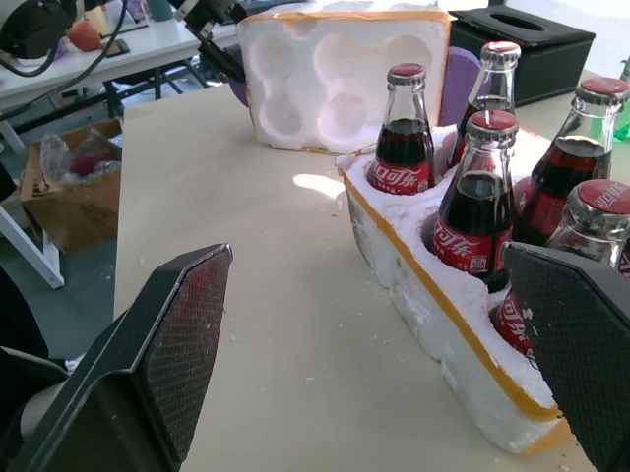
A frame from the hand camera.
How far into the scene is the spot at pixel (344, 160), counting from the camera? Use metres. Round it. ~0.35 metres
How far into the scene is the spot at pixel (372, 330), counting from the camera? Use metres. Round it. ~0.34 metres
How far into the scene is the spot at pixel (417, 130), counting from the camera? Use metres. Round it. ~0.30 metres
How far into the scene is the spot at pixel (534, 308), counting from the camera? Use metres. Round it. ~0.09 metres
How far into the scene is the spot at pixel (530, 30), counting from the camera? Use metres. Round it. ~0.59 metres
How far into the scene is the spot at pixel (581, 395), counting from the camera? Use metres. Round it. ~0.07 metres
